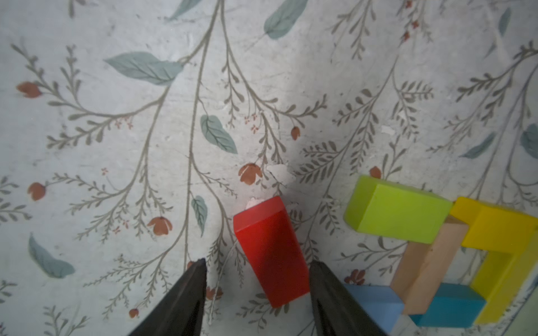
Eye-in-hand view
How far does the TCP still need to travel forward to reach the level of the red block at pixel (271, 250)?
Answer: 11 mm
